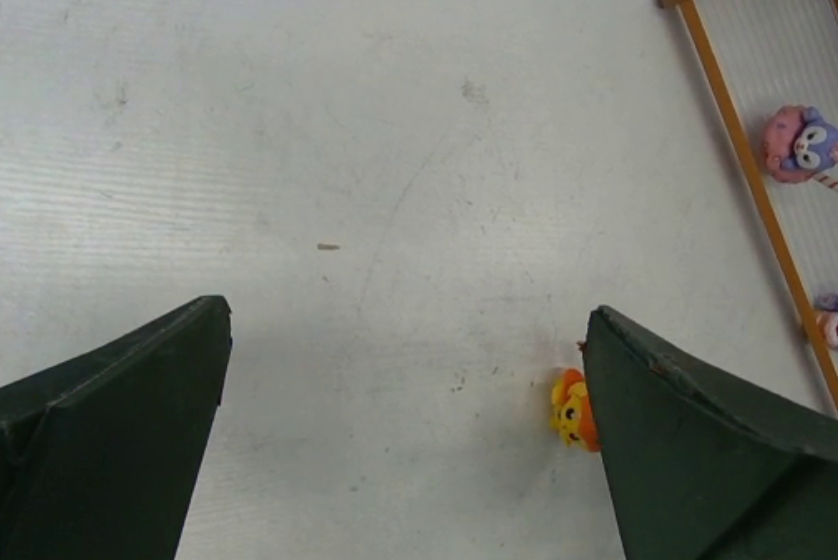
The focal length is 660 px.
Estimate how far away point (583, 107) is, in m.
0.429
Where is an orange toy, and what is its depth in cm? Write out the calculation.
Pixel: (571, 409)
Opposite edges: (560, 373), (577, 446)
Apparent size = √((577 − 560)² + (446 − 373)²) = 75 px
True size ≈ 4.4 cm
Depth = focal length × true size / apparent size = 660 × 4.4 / 75 = 38.7 cm
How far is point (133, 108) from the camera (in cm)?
31.6
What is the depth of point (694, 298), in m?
0.464
